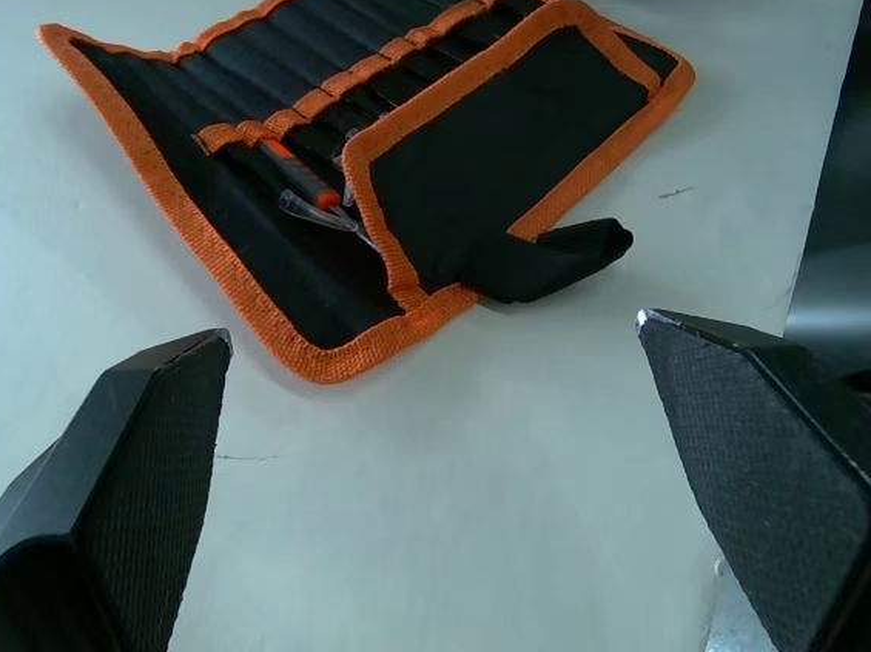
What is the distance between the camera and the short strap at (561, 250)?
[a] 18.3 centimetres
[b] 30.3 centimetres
[a]
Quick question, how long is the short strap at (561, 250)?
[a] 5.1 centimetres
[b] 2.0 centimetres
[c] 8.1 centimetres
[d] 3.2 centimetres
[a]
